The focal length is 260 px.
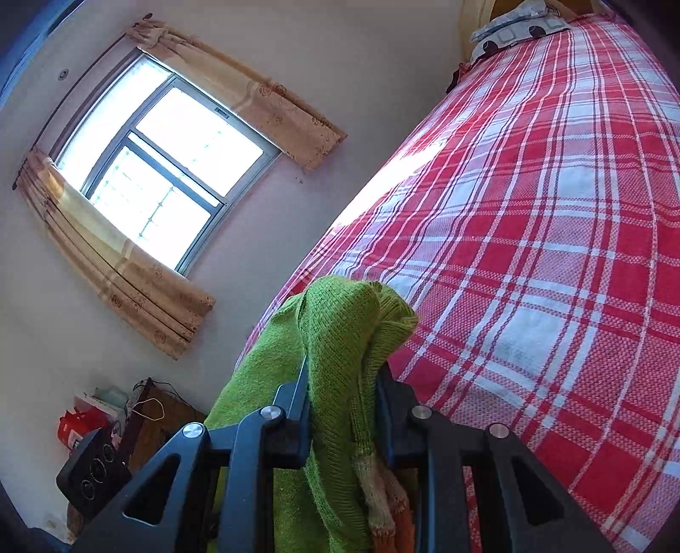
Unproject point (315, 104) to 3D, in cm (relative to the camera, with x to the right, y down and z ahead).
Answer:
(-14.9, -108.2, 121.0)

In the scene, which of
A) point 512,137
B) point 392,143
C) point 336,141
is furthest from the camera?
point 392,143

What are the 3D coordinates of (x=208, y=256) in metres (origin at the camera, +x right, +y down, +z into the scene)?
(-0.736, -0.199, 1.296)

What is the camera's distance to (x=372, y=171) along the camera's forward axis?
4.626ft

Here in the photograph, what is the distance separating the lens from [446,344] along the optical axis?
18.1 cm

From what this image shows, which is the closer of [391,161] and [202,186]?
[391,161]

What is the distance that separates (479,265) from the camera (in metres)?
0.199

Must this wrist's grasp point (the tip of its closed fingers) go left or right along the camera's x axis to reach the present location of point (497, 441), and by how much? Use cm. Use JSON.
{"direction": "right", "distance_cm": 4.5}

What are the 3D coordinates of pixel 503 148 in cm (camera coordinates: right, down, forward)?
(20.8, -18.5, 25.0)

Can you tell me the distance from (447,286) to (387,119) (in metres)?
1.575

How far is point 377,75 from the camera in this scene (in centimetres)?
126.5

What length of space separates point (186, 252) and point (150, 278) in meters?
0.262

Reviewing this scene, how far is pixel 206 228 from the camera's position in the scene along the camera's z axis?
1.277 meters

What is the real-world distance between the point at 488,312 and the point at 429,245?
0.423 ft

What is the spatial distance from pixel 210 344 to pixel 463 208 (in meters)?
1.496

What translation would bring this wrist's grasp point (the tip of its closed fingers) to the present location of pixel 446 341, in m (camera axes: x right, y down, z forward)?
(0.077, 0.000, 0.054)

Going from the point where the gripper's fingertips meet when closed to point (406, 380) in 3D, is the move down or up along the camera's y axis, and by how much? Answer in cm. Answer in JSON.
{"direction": "down", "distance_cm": 3.1}

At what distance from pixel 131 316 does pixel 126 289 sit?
157 millimetres

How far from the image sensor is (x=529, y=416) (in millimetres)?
101

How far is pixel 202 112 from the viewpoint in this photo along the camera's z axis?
1127 millimetres

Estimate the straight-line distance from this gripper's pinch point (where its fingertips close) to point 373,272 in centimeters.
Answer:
22.1

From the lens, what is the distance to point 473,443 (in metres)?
0.063

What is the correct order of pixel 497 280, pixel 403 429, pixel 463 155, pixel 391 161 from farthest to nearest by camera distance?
pixel 391 161 > pixel 463 155 > pixel 497 280 > pixel 403 429

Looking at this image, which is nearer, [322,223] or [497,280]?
[497,280]

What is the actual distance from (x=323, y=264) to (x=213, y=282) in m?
1.079

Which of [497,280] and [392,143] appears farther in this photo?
[392,143]

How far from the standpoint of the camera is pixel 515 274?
163 millimetres
